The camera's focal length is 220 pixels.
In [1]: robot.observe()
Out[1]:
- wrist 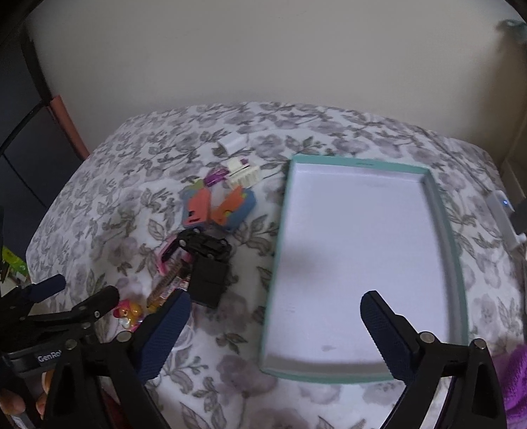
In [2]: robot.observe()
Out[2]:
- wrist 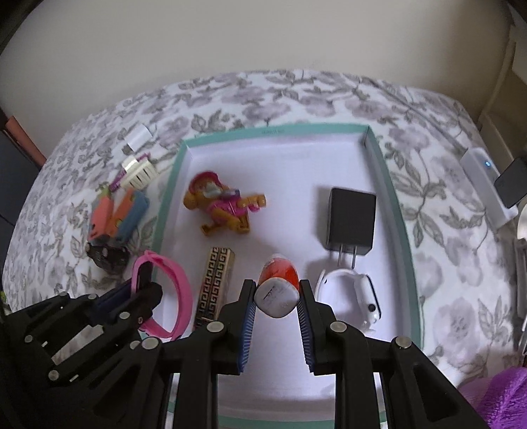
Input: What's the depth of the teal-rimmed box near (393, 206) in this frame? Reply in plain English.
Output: The distance between the lens and the teal-rimmed box near (393, 206) is 176 millimetres.
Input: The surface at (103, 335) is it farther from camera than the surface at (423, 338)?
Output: No
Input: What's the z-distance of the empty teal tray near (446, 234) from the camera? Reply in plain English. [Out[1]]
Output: The distance from the camera to the empty teal tray near (446, 234) is 216 millimetres.
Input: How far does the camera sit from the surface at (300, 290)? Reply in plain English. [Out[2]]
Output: The surface at (300, 290) appears at a camera distance of 105 millimetres.
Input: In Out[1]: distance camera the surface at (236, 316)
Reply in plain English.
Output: The surface at (236, 316) sits 225 millimetres from the camera.
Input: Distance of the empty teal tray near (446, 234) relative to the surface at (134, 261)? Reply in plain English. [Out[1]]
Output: Going straight from the surface at (134, 261) to the empty teal tray near (446, 234) covers 461 millimetres.
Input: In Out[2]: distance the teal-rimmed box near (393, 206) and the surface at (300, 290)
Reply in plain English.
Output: As the crow flies, the teal-rimmed box near (393, 206) to the surface at (300, 290) is 132 millimetres.
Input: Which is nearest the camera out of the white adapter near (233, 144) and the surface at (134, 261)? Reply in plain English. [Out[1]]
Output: When the white adapter near (233, 144) and the surface at (134, 261) are compared by distance to the camera, the closer is the surface at (134, 261).
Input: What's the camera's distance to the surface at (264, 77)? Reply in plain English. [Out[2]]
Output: The range from the camera to the surface at (264, 77) is 360 millimetres.
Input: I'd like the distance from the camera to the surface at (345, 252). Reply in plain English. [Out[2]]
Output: The surface at (345, 252) sits 178 millimetres from the camera.
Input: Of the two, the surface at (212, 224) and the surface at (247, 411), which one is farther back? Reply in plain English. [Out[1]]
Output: Between the surface at (212, 224) and the surface at (247, 411), the object deeper in the scene is the surface at (212, 224).
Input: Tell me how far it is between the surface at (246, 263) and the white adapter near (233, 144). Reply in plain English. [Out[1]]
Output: A string stretched from the surface at (246, 263) to the white adapter near (233, 144) would measure 231 millimetres.
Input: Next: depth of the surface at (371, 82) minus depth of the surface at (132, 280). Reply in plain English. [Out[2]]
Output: How much farther the surface at (371, 82) is than the surface at (132, 280) from the camera: 188 millimetres.
